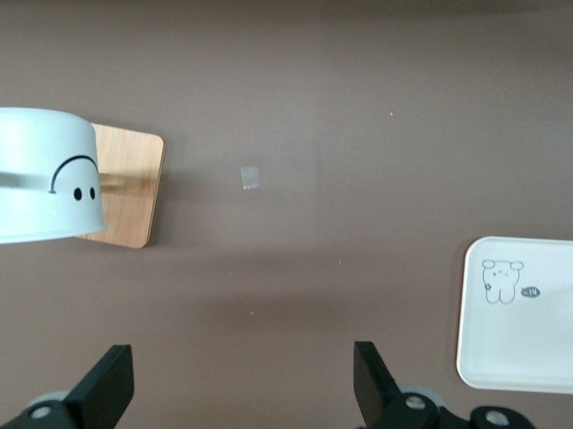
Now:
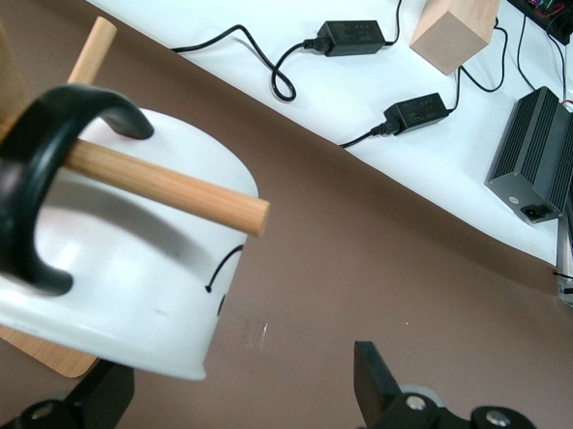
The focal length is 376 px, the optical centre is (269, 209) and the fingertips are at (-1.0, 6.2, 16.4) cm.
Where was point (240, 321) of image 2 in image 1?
[232, 170]
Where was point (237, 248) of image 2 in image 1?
[69, 160]
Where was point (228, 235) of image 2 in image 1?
[56, 157]
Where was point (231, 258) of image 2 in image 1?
[65, 168]
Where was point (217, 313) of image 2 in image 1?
[75, 199]
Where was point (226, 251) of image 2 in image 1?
[55, 167]
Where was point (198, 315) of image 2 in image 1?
[53, 206]
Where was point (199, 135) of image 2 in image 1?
[0, 114]
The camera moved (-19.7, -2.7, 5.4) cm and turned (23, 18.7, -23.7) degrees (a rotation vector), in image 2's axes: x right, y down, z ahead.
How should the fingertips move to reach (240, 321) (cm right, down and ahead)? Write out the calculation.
Match in image 1: (232, 170)
Lens distortion: small
With the camera's turn undone = (232, 170) rotated by (-23, -18.7, 23.7) degrees = (86, 283)
Disparity in x = 86 - 240 = -154 px
Pixels from centre = 86 - 269 = -183 px
Depth = (focal length · move right - pixels from centre · move ahead) / disparity = (376 · (-19.7) - (-183) · 5.4) / (-154) = (-7407.2 - (-988.2)) / (-154) = -6419 / (-154) = 41.7 cm
Right of the camera = (x - centre x) · depth / focal length = (240 - 269) · 41.7 / 376 = -3.2 cm
Down from the camera = (y - centre y) · depth / focal length = (321 - 209) · 41.7 / 376 = 12.4 cm
From the fingertips = (right, down, depth) - fingertips = (-3.2, 12.4, 41.7) - (-1.0, 6.2, 16.4) = (-2.2, 6.2, 25.3) cm
Between the fingers? no
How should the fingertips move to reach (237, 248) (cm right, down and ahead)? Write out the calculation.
Match in image 1: (69, 160)
Lens distortion: small
With the camera's turn undone = (69, 160) rotated by (-23, -18.7, 23.7) degrees = (-104, 191)
Disparity in x = -104 - 237 = -341 px
Pixels from centre = -104 - 269 = -373 px
Depth = (focal length · move right - pixels from centre · move ahead) / disparity = (376 · (-19.7) - (-373) · 5.4) / (-341) = (-7407.2 - (-2014.2)) / (-341) = -5393 / (-341) = 15.8 cm
Right of the camera = (x - centre x) · depth / focal length = (237 - 269) · 15.8 / 376 = -1.3 cm
Down from the camera = (y - centre y) · depth / focal length = (248 - 209) · 15.8 / 376 = 1.6 cm
From the fingertips = (right, down, depth) - fingertips = (-1.3, 1.6, 15.8) - (-1.0, 6.2, 16.4) = (-0.3, -4.6, -0.6) cm
Between the fingers? no
